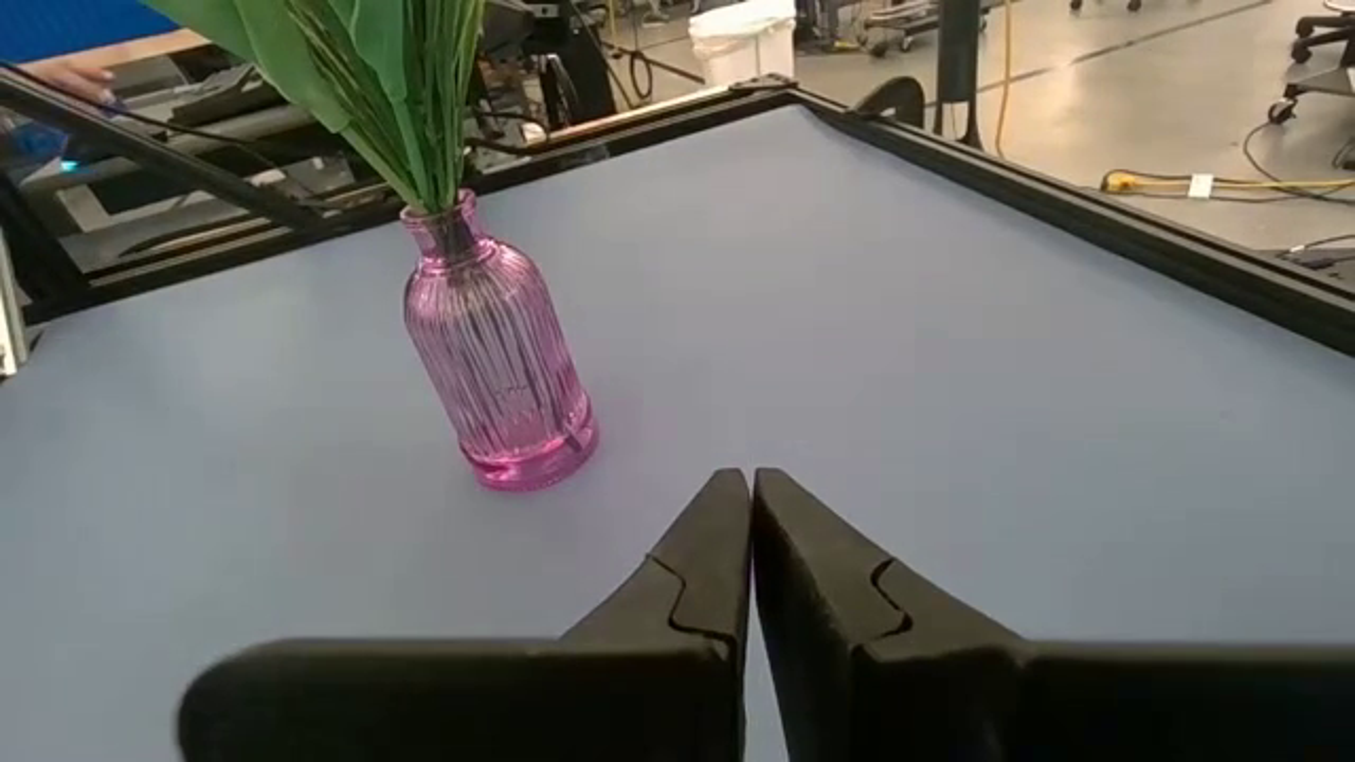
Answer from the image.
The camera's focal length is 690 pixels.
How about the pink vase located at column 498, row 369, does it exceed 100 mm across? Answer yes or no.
No
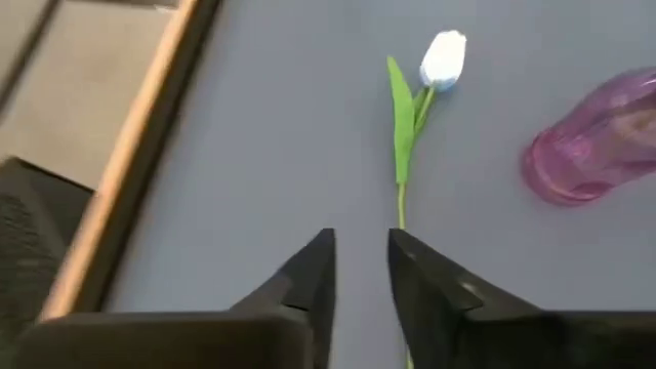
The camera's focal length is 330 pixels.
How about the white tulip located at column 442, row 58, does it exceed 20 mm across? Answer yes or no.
Yes
